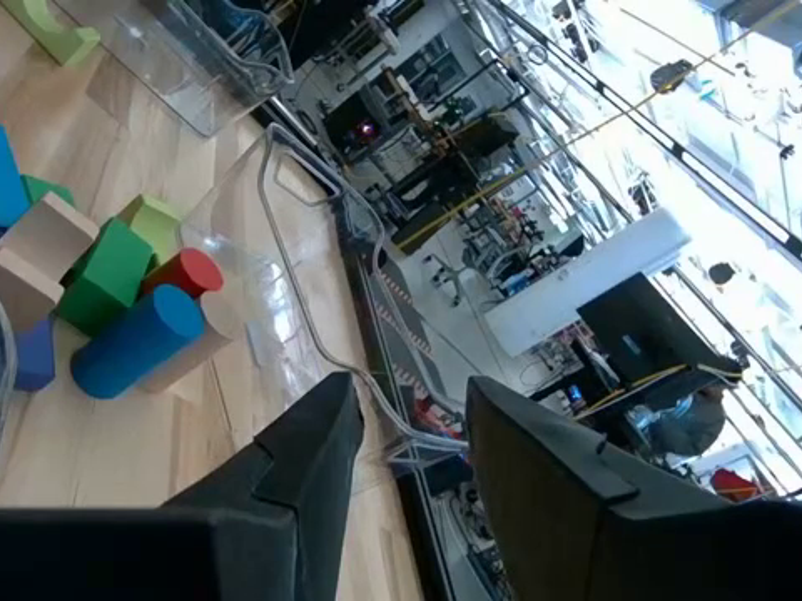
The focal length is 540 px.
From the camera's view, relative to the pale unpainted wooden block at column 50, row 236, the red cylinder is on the right.
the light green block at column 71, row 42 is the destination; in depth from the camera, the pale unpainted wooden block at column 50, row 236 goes farther
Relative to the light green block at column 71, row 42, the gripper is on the right.
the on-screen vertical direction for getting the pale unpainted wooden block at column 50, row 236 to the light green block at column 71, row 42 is up
